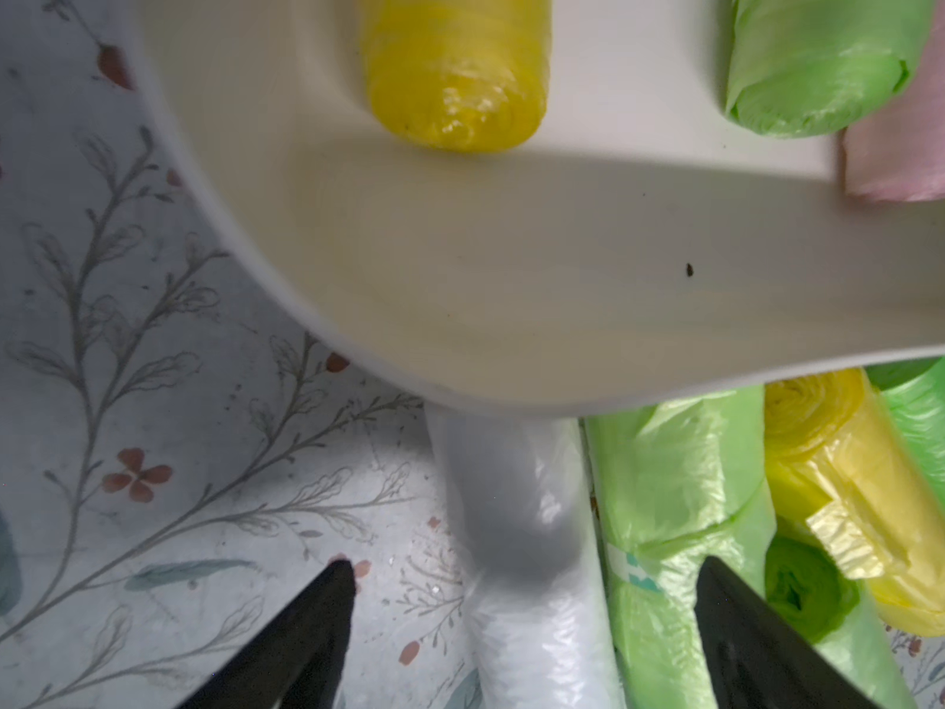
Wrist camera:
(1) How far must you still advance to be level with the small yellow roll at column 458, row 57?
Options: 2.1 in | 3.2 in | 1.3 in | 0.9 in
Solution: 1.3 in
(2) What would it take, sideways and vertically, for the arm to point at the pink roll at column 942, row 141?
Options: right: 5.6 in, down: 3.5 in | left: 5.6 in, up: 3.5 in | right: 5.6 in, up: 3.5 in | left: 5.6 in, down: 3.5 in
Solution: right: 5.6 in, up: 3.5 in
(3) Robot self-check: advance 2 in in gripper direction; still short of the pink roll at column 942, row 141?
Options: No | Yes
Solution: Yes
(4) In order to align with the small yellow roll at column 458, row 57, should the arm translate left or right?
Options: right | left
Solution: left
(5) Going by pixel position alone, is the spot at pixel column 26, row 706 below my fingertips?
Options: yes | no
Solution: yes
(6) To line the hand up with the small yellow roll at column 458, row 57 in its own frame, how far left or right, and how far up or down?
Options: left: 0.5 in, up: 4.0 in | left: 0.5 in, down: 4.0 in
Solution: left: 0.5 in, up: 4.0 in
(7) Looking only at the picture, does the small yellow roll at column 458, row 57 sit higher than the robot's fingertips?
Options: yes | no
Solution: yes
